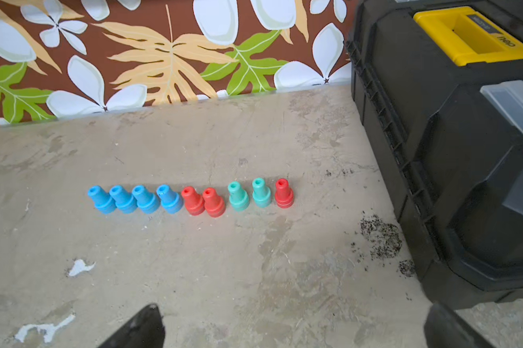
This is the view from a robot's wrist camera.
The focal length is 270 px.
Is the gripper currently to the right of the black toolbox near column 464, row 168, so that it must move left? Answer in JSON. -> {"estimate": false}
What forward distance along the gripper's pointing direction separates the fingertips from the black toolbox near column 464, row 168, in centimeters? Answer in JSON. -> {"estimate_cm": 10.4}
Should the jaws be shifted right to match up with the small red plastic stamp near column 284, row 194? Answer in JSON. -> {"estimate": false}
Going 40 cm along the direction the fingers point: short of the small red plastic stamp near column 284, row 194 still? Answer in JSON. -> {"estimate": false}
